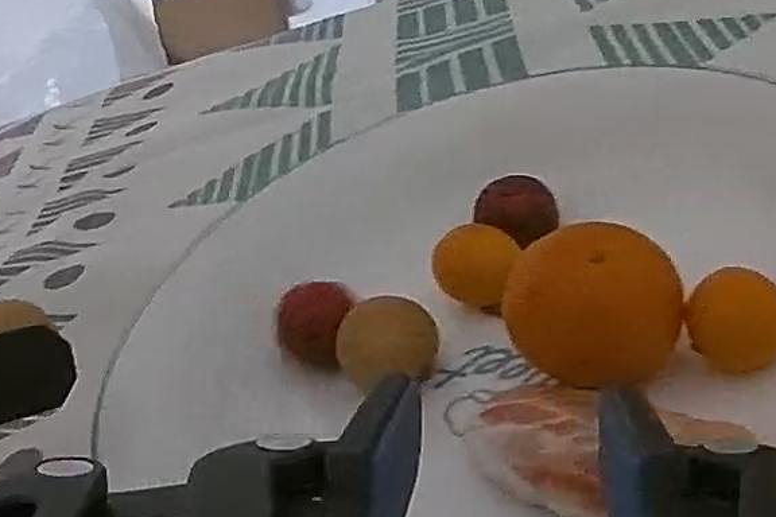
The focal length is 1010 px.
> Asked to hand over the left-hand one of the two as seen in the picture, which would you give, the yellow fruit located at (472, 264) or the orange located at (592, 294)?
the yellow fruit
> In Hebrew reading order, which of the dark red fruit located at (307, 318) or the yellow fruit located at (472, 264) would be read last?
the dark red fruit
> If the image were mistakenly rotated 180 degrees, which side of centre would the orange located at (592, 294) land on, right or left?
left
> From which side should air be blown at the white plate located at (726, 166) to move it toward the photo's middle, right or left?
right
